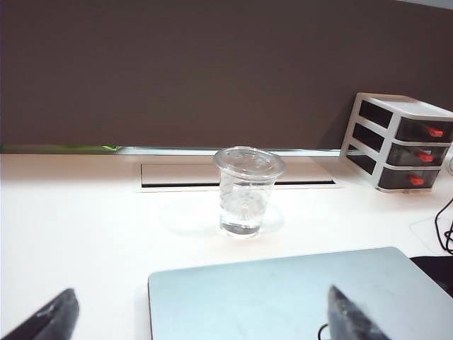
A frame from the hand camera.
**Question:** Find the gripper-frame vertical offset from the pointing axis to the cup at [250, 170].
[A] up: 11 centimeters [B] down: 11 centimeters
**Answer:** [B]

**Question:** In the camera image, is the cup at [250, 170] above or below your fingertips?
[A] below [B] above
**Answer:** [B]

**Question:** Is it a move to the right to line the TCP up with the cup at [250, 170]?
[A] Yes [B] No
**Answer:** [A]

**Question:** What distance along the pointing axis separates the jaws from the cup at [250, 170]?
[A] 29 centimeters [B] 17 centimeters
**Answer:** [A]

